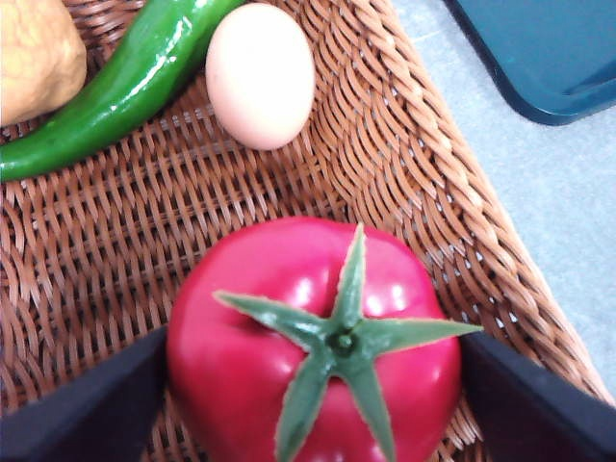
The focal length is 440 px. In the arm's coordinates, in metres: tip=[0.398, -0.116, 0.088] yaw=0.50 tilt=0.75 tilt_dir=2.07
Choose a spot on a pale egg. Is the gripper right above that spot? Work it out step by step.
Pale egg: at (260, 75)
Going straight down, the gripper lands at: (318, 336)
Gap right in the picture ≈ -0.020 m
Gap up in the picture ≈ 0.097 m
Picture right, in the arm's axes = (cos(yaw), sin(yaw)) = (cos(0.50), sin(0.50)) = (0.878, 0.479)
Picture up, in the arm's axes = (-sin(yaw), cos(yaw)) = (-0.479, 0.878)
Move = gap right × picture right + gap up × picture up = -0.020 × (0.878, 0.479) + 0.097 × (-0.479, 0.878) = (-0.064, 0.076) m
New position = tip + move = (0.398, -0.116) + (-0.064, 0.076) = (0.334, -0.040) m
Distance to move = √((-0.064)² + 0.076²) = 0.099 m
Lined up (within 0.02 m)? 0.099 ≥ 0.02, so no
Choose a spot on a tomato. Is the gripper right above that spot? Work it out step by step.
Tomato: at (313, 342)
Going straight down, the gripper lands at: (318, 336)
Gap right in the picture ≈ -0.001 m
Gap up in the picture ≈ -0.006 m
Picture right, in the arm's axes = (cos(yaw), sin(yaw)) = (cos(0.50), sin(0.50)) = (0.878, 0.479)
Picture up, in the arm's axes = (-sin(yaw), cos(yaw)) = (-0.479, 0.878)
Move = gap right × picture right + gap up × picture up = -0.001 × (0.878, 0.479) + (-0.006) × (-0.479, 0.878) = (0.002, -0.006) m
New position = tip + move = (0.398, -0.116) + (0.002, -0.006) = (0.400, -0.122) m
Distance to move = √(0.002² + (-0.006)²) = 0.006 m
Lined up (within 0.02 m)? 0.006 < 0.02, so yes
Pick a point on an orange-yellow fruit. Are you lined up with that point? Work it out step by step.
Orange-yellow fruit: at (34, 53)
Going straight down, the gripper lands at: (318, 336)
Gap right in the picture ≈ -0.095 m
Gap up in the picture ≈ 0.094 m
Picture right, in the arm's axes = (cos(yaw), sin(yaw)) = (cos(0.50), sin(0.50)) = (0.878, 0.479)
Picture up, in the arm's axes = (-sin(yaw), cos(yaw)) = (-0.479, 0.878)
Move = gap right × picture right + gap up × picture up = -0.095 × (0.878, 0.479) + 0.094 × (-0.479, 0.878) = (-0.128, 0.037) m
New position = tip + move = (0.398, -0.116) + (-0.128, 0.037) = (0.270, -0.079) m
Distance to move = √((-0.128)² + 0.037²) = 0.133 m
Lined up (within 0.02 m)? 0.133 ≥ 0.02, so no
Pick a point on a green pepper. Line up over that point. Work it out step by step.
Green pepper: at (115, 82)
Going straight down, the gripper lands at: (318, 336)
Gap right in the picture ≈ -0.080 m
Gap up in the picture ≈ 0.104 m
Picture right, in the arm's axes = (cos(yaw), sin(yaw)) = (cos(0.50), sin(0.50)) = (0.878, 0.479)
Picture up, in the arm's axes = (-sin(yaw), cos(yaw)) = (-0.479, 0.878)
Move = gap right × picture right + gap up × picture up = -0.080 × (0.878, 0.479) + 0.104 × (-0.479, 0.878) = (-0.120, 0.053) m
New position = tip + move = (0.398, -0.116) + (-0.120, 0.053) = (0.278, -0.063) m
Distance to move = √((-0.120)² + 0.053²) = 0.131 m
Lined up before moving (within 0.02 m)? 0.131 ≥ 0.02, so no
